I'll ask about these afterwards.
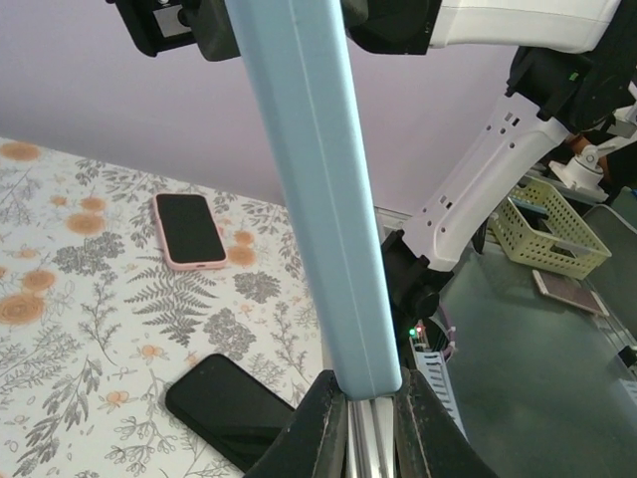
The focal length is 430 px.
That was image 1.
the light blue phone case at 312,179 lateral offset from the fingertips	left: 0.9 centimeters
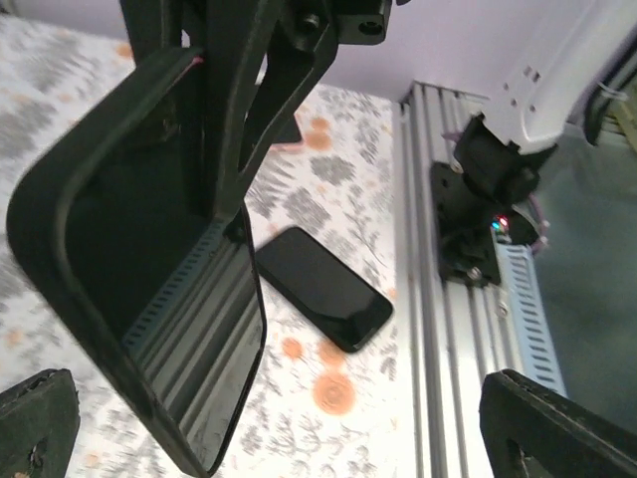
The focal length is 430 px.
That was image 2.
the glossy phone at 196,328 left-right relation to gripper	left
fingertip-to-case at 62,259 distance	5.3 centimeters
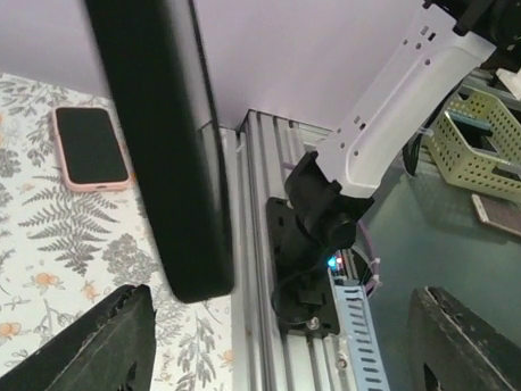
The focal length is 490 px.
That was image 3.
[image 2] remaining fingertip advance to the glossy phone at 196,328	3.3 centimeters
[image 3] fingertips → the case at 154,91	5.1 centimeters
